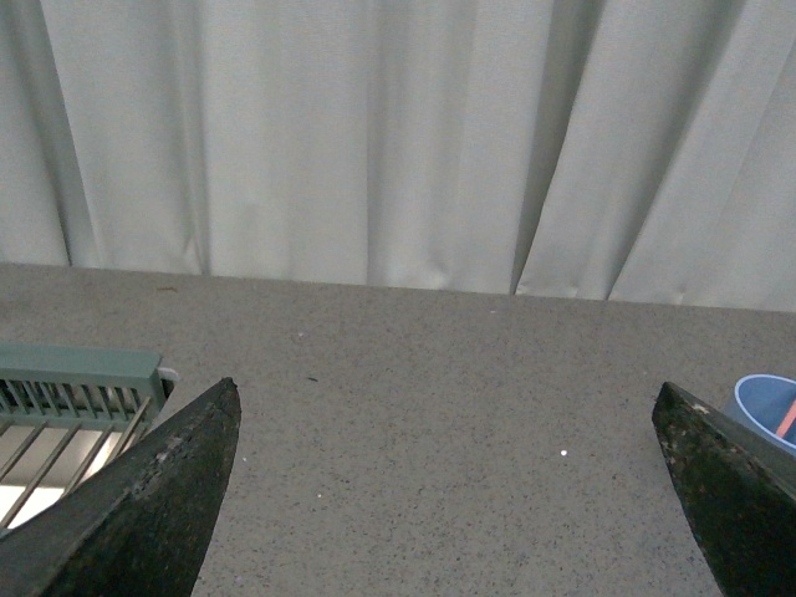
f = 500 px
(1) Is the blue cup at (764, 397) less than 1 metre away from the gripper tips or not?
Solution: Yep.
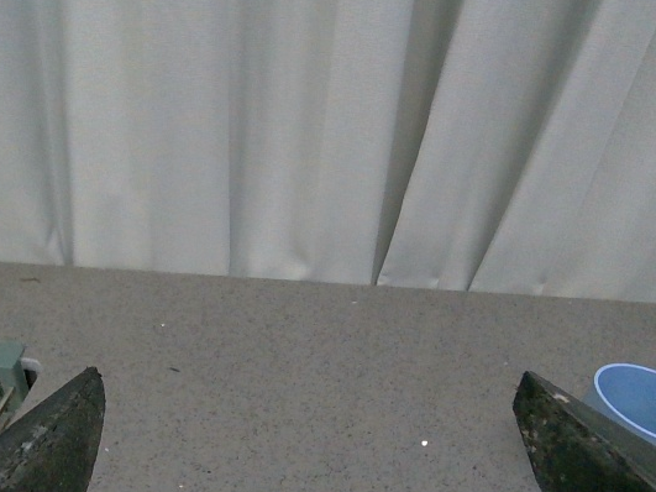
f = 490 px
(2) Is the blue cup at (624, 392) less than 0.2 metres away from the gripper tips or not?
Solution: Nope.
